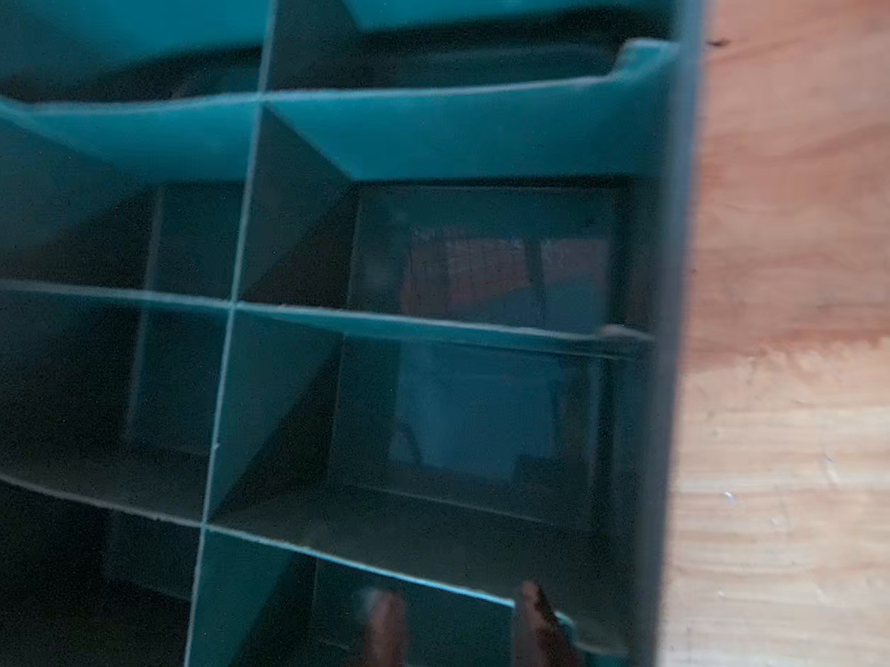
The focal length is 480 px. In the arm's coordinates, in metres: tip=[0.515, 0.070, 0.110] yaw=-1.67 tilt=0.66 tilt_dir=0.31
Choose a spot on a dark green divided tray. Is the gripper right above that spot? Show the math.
Dark green divided tray: pixel (417, 377)
Where the gripper would land: (484, 570)
Gap right in the image ≈ -0.044 m
Gap up in the image ≈ 0.048 m
Image right, in the arm's axes = (cos(yaw), sin(yaw)) = (cos(-1.67), sin(-1.67)) = (-0.099, -0.995)
Image up, in the arm's axes = (-sin(yaw), cos(yaw)) = (0.995, -0.099)
Move = gap right * image right + gap up * image up = -0.044 * (-0.099, -0.995) + 0.048 * (0.995, -0.099) = (0.052, 0.039) m
New position = tip + move = (0.515, 0.070) + (0.052, 0.039) = (0.567, 0.109) m
Distance to move = sqrt(0.052^2 + 0.039^2) = 0.065 m
Lined up (within 0.02 m)? 0.065 >= 0.02, so no
